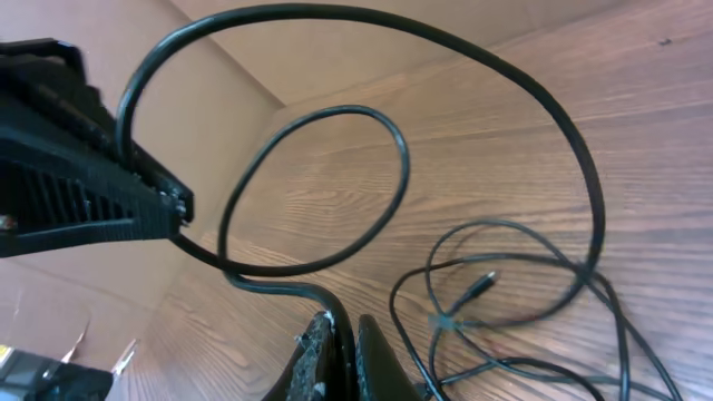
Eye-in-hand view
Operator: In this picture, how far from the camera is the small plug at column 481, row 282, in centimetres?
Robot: Approx. 33.5 cm
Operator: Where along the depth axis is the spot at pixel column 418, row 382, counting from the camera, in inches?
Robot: Approx. 13.0 in
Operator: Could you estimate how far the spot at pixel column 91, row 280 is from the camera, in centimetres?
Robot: Approx. 79.3 cm
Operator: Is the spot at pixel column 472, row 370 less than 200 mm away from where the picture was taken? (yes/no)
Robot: No
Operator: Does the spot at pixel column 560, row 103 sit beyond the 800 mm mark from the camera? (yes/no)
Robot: No
